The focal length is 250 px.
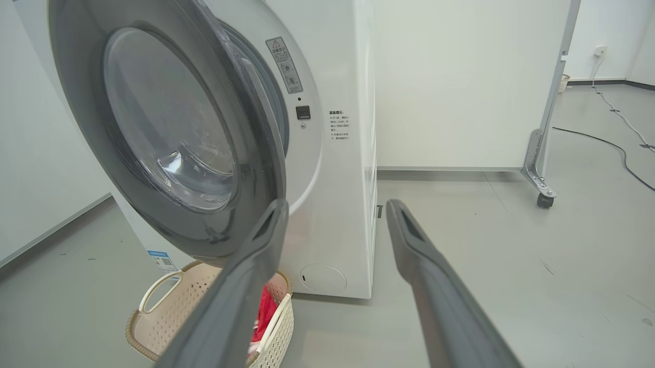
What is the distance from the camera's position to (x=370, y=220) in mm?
501

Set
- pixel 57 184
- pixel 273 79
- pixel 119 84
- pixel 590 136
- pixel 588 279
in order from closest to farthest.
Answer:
1. pixel 273 79
2. pixel 119 84
3. pixel 588 279
4. pixel 57 184
5. pixel 590 136

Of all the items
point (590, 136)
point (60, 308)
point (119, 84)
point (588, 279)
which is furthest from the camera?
point (590, 136)

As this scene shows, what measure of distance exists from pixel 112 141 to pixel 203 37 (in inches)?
14.64

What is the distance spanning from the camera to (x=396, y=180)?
1.044 m

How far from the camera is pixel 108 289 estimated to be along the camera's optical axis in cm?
69.4

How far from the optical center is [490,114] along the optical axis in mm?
810

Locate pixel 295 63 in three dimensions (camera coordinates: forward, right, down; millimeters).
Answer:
(340, -39, -161)

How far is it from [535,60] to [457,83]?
8.30 inches

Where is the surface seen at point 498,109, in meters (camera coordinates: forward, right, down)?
(0.795, 0.560, -0.237)

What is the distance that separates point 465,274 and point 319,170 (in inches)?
18.72

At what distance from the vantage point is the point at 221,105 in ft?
0.836

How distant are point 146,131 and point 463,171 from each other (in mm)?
1078

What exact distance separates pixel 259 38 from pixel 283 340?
48.0 centimetres

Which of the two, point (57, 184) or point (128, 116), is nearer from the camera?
point (128, 116)

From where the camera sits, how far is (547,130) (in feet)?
2.607

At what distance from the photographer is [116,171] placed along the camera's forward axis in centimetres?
46.7

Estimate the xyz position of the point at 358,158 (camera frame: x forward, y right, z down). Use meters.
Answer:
(0.375, 0.051, -0.036)

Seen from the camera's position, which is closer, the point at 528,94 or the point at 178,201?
the point at 178,201

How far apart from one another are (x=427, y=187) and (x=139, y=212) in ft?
2.937

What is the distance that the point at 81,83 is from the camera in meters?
0.399

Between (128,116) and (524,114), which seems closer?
(128,116)

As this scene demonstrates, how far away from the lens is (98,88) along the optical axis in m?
0.409
